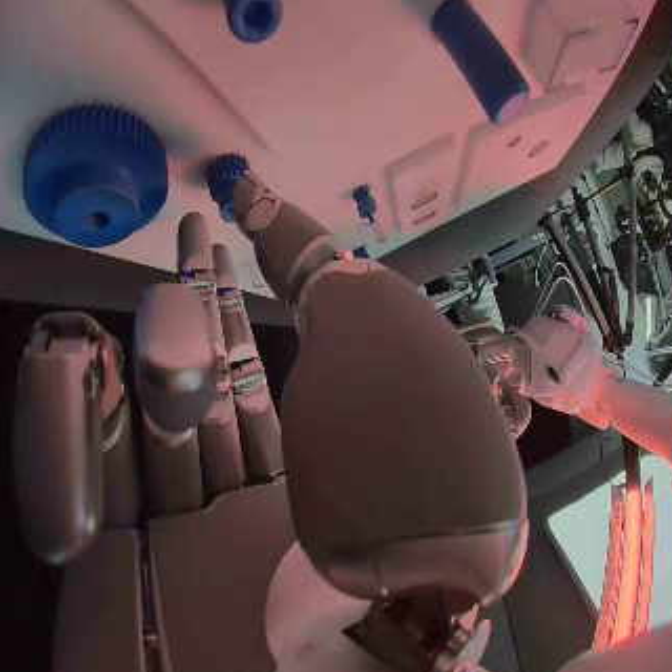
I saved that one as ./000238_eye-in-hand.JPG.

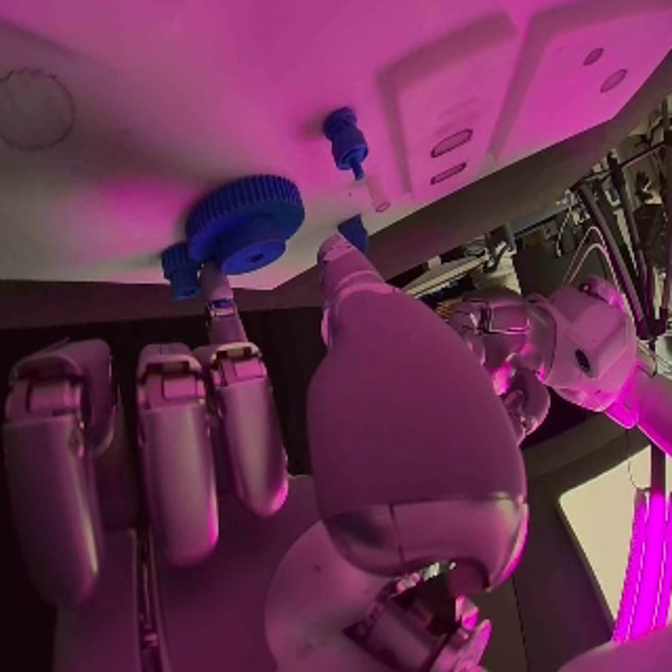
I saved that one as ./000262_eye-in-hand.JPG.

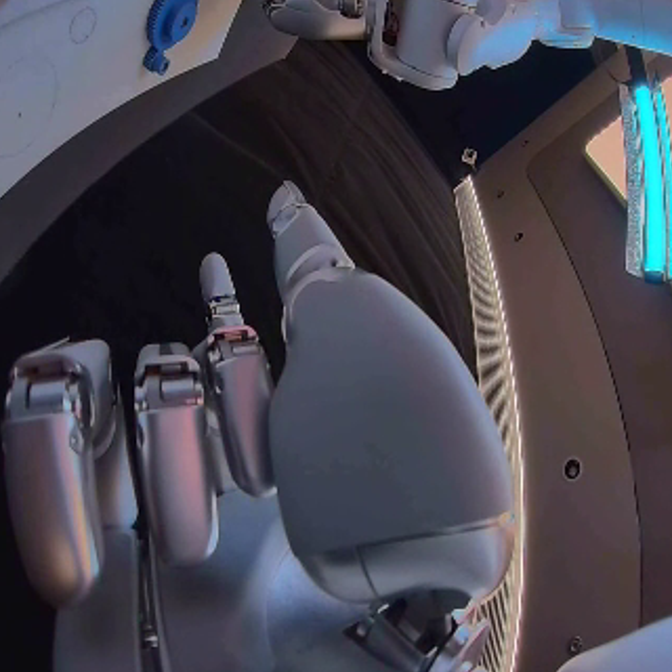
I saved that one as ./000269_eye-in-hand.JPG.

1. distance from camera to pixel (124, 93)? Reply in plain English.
I'd estimate 18.3 cm.
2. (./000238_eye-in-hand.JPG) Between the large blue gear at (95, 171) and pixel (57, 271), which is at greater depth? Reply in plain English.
Pixel (57, 271) lies farther out.
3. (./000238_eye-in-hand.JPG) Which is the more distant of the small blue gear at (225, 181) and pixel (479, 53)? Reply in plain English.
The small blue gear at (225, 181) is deeper.
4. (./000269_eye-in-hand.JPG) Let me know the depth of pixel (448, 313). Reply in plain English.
Pixel (448, 313) sits about 158.4 cm away.
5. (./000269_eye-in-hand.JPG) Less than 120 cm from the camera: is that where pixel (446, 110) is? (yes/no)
no
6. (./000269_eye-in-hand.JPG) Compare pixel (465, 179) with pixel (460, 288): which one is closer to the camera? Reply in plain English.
Looks like pixel (460, 288).
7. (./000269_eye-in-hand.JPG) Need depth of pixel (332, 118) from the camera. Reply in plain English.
The depth is 128.0 cm.
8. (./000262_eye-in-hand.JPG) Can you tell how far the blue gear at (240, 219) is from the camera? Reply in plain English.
Maybe 11.2 cm.
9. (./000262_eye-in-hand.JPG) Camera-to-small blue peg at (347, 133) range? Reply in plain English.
Roughly 9.3 cm.
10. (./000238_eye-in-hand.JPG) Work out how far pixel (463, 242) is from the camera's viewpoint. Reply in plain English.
It's about 44.7 cm away.
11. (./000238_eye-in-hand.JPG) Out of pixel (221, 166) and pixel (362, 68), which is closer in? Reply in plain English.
The closer one is pixel (362, 68).
